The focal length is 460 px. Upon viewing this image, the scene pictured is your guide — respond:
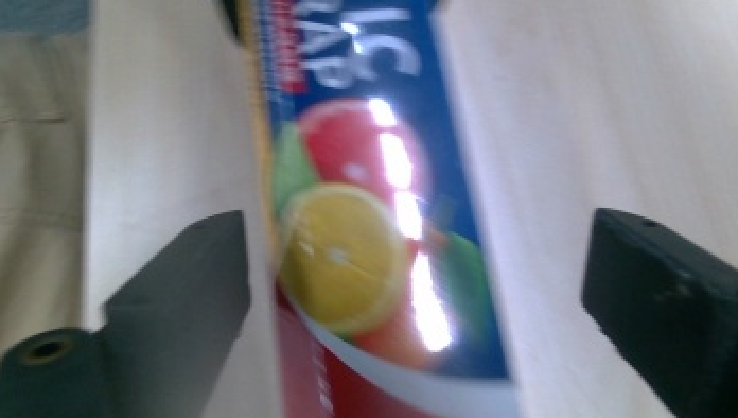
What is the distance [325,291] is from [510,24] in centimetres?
22.4

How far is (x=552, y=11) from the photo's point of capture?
0.864 ft

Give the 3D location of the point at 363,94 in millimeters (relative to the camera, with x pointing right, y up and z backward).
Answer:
(-1, 26, -103)

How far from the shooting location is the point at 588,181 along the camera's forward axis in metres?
0.233

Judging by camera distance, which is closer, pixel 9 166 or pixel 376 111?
pixel 376 111

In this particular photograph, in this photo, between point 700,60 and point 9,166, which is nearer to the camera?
point 700,60

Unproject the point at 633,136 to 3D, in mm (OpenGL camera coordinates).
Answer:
(138, 38, -238)

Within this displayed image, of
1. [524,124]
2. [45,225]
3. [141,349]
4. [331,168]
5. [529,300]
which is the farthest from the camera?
[45,225]

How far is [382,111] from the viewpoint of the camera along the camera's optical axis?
10.3 cm

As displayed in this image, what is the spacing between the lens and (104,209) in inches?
9.63

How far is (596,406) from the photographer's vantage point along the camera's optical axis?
20.3 cm

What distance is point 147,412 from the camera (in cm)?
6.6

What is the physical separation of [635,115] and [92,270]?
29.3cm

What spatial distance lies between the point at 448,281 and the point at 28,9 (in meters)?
1.323

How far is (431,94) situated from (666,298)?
0.061 meters

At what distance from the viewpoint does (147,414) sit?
66 mm

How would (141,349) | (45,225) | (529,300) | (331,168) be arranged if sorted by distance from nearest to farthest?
(141,349), (331,168), (529,300), (45,225)

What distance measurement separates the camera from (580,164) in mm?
236

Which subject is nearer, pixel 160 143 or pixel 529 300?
pixel 529 300

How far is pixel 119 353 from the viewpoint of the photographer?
0.210ft

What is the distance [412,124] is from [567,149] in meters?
0.166

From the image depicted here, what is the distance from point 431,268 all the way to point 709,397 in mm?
51

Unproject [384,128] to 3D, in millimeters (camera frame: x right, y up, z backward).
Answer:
(4, 18, -102)
